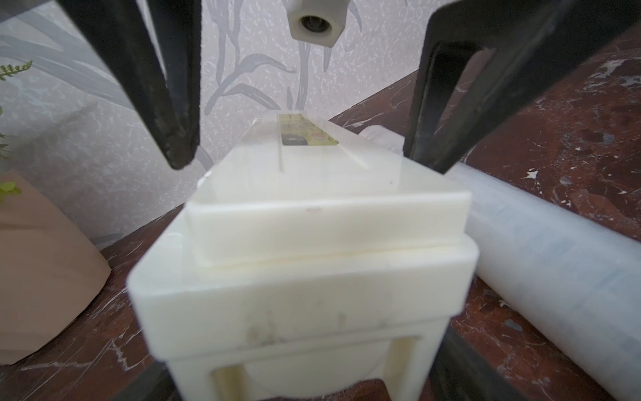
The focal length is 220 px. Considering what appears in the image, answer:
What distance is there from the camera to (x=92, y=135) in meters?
0.429

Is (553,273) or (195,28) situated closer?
(195,28)

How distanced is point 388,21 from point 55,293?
2.493 feet

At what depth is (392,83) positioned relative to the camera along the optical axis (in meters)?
0.591

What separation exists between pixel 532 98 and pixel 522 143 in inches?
9.87

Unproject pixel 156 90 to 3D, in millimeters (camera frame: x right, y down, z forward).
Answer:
(-47, -29, 64)

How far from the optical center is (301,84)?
52.0 cm

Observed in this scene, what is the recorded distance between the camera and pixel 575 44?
5.4 centimetres

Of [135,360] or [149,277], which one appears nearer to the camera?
[149,277]

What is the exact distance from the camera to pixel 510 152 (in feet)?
0.817

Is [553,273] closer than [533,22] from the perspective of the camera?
No

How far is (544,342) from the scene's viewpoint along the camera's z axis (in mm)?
131

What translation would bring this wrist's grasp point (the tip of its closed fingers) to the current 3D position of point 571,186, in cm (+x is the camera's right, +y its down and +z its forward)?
(21.7, -6.1, 9.8)

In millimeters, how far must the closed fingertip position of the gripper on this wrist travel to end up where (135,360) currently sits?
261

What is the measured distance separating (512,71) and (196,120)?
0.105 meters

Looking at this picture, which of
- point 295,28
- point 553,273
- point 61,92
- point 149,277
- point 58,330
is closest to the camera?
point 149,277

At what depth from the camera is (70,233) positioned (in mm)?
339

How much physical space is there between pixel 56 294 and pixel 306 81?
0.542 meters

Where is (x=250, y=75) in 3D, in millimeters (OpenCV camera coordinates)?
(-146, -247, 479)

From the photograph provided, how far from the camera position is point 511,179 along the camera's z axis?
22.2 centimetres

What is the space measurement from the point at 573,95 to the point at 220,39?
0.558m

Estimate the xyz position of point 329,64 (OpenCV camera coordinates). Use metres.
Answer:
(0.023, -0.292, 0.523)

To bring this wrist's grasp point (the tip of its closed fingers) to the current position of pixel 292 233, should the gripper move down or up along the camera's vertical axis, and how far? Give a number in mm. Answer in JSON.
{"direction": "up", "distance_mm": 44}

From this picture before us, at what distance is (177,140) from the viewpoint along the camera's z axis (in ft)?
0.260

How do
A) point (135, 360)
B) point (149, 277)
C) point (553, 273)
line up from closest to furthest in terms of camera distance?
point (149, 277) → point (553, 273) → point (135, 360)

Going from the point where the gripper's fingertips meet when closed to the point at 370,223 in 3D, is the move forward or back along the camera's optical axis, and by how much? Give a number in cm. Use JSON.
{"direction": "back", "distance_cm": 4.6}

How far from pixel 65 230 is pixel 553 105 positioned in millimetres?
686
